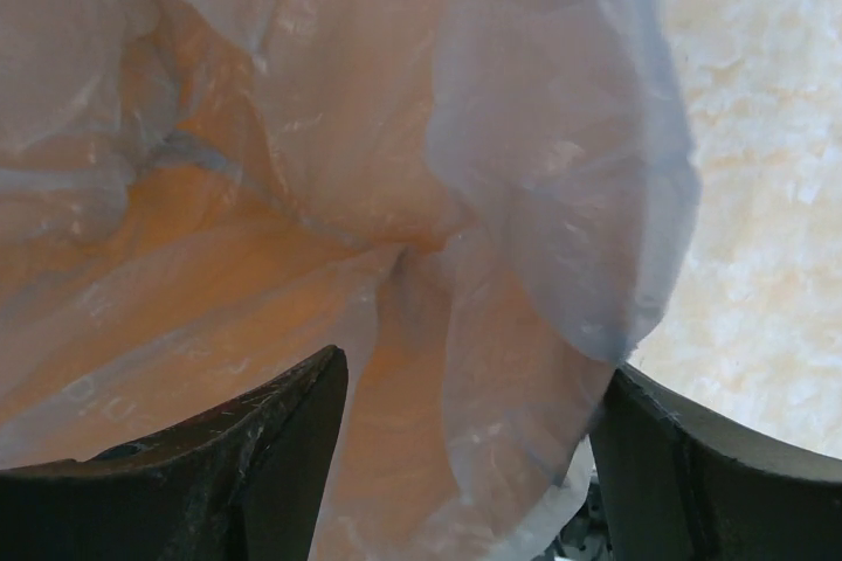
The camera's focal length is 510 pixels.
Question: Tell me how far the end effector's fingertips are from the trash bag at (250, 154). Tell me briefly.
Answer: The fingertips are 21.2 centimeters from the trash bag at (250, 154).

